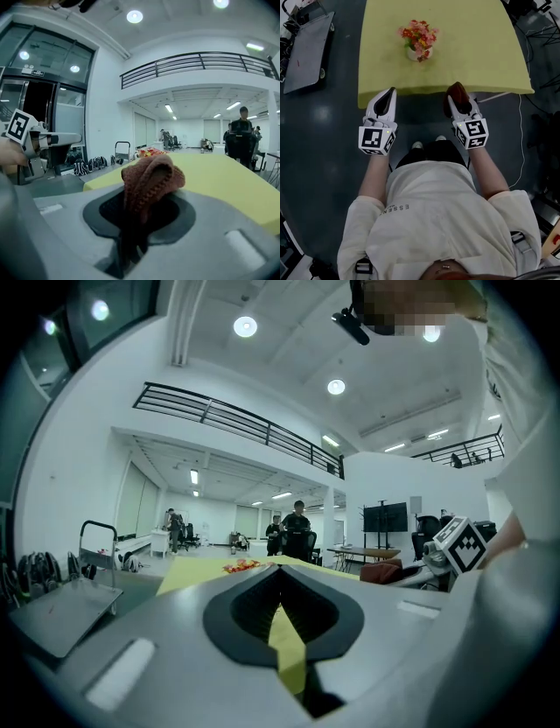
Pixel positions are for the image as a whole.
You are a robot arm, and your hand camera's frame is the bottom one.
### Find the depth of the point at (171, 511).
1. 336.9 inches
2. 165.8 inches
2

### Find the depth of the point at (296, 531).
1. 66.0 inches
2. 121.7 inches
1

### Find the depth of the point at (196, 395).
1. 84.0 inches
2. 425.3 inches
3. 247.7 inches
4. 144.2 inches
1

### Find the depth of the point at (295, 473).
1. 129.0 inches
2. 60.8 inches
1

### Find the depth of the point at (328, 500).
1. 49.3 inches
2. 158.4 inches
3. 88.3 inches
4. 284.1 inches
2

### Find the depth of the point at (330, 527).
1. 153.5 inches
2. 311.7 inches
1

